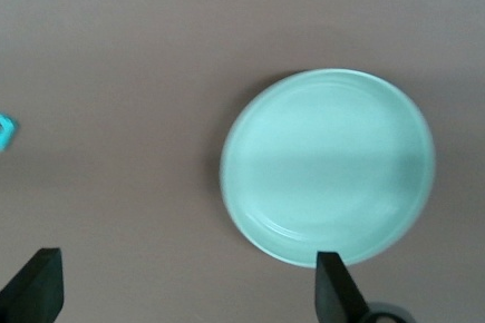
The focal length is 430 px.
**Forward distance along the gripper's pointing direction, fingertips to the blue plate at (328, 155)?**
That'd be 25 centimeters.

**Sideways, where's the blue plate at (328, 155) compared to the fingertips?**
12 centimeters to the right, approximately.

